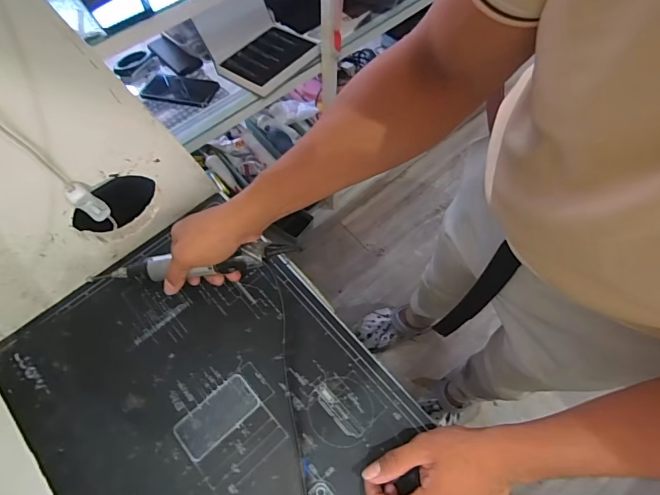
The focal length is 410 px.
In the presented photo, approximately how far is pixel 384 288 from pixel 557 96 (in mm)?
1107

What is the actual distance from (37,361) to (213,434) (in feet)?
0.73

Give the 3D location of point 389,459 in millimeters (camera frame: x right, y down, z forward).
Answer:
(57, 206, 399)

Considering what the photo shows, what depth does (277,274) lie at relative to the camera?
20.56 inches

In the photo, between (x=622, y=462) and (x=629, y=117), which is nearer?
(x=629, y=117)

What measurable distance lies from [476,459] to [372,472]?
0.10 m

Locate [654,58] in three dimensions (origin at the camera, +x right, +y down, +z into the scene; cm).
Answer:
(14.6, -8.5, 18.7)

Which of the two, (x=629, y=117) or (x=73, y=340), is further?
(x=73, y=340)

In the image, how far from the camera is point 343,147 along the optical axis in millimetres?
383

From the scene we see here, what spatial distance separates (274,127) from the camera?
109.7cm

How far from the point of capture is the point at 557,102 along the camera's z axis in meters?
0.26

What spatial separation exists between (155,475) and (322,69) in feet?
2.65

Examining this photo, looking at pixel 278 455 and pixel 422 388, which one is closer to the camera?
pixel 278 455

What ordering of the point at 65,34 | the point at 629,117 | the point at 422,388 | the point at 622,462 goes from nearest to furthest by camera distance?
the point at 629,117
the point at 65,34
the point at 622,462
the point at 422,388

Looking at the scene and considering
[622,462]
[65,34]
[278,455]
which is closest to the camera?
[65,34]

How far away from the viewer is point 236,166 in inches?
42.63

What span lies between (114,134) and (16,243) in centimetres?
14.4

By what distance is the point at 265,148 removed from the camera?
1.09m

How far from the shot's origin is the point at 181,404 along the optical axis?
17.77 inches

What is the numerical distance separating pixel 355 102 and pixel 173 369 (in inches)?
13.89

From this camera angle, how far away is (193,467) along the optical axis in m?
0.43

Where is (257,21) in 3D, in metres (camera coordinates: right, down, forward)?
(-0.169, -0.526, 0.948)

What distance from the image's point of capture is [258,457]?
1.410ft
